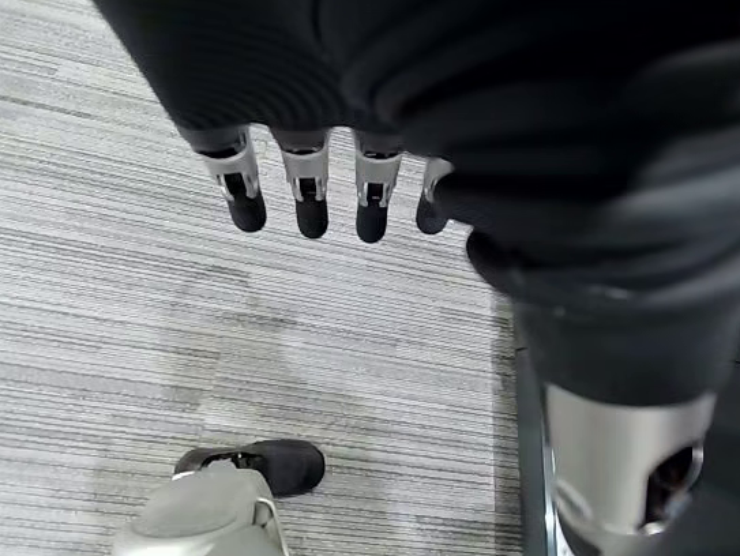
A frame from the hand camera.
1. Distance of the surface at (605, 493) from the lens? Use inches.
2.6in
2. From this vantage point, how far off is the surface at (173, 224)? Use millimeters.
609mm
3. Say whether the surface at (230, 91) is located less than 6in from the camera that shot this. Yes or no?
yes
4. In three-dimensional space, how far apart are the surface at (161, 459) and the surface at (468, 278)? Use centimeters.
49.1cm
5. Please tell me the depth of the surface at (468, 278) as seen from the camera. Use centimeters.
68.3cm
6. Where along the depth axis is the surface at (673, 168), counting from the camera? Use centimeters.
4.2cm
